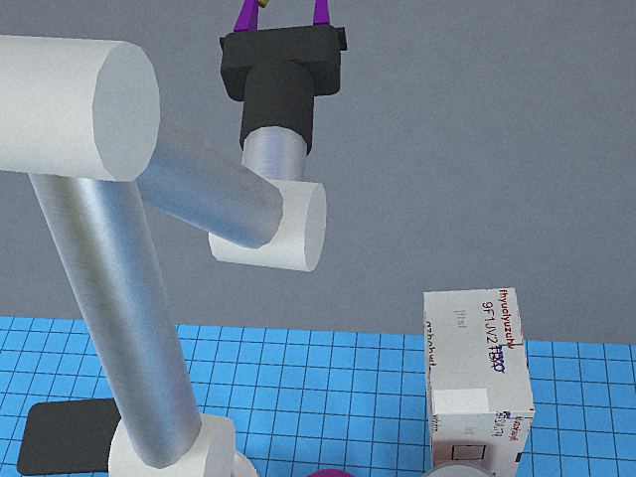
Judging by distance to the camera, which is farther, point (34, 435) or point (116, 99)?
point (34, 435)

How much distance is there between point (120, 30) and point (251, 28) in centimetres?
179.8

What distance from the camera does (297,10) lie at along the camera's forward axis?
222.0 cm

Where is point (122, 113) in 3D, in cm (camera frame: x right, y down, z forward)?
(-8.9, -5.7, 33.0)

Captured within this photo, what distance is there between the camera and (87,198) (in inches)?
13.70

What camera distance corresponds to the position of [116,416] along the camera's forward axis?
0.683 m

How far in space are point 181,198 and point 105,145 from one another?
3.57 inches

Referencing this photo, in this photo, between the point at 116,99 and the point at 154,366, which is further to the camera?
the point at 154,366

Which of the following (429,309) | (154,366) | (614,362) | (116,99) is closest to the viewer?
(116,99)

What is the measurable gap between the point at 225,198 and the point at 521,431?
0.272 metres

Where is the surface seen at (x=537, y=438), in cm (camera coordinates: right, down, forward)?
(19.0, 17.4, 63.0)

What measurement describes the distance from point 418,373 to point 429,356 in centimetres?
16.4

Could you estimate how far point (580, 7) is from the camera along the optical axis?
2.067m

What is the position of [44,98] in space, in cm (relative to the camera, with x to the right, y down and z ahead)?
(-11.7, -6.0, 31.0)

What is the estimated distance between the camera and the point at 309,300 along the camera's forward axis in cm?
163.4

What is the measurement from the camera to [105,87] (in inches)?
12.34

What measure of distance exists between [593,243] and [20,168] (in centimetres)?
149.1

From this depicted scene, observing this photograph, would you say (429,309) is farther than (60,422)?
No

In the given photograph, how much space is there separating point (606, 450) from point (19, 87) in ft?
1.773

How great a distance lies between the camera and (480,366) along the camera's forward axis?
51.1 cm

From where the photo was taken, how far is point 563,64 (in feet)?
6.396

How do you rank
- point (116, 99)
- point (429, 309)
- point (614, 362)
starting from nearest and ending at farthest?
point (116, 99) → point (429, 309) → point (614, 362)

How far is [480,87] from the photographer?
6.360ft
